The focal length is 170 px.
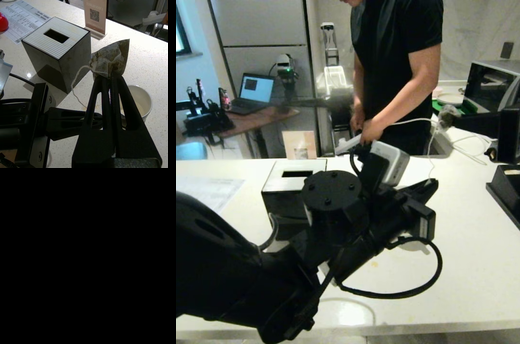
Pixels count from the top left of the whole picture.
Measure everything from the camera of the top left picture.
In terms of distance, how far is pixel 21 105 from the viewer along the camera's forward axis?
0.213 metres

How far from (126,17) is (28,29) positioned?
4.258 feet

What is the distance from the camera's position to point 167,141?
0.402 m

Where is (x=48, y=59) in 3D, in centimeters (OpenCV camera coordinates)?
(-9.1, -6.1, 42.4)

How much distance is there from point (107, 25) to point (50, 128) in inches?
23.53

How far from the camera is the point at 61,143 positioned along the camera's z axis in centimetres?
43.0

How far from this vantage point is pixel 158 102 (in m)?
0.466

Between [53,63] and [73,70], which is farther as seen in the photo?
[73,70]

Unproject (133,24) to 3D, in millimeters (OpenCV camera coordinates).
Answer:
(531, -643, 1724)

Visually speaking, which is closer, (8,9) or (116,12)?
(8,9)

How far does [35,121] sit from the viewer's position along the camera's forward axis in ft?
0.668

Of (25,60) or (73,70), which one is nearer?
(73,70)

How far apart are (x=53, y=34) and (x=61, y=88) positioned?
15.9 cm

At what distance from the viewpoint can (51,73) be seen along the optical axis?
0.473 metres

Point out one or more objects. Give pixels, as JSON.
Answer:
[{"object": "thin white string", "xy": [73, 87]}]

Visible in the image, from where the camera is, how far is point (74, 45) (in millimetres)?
417

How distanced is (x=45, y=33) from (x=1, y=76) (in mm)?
292

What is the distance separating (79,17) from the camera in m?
0.754
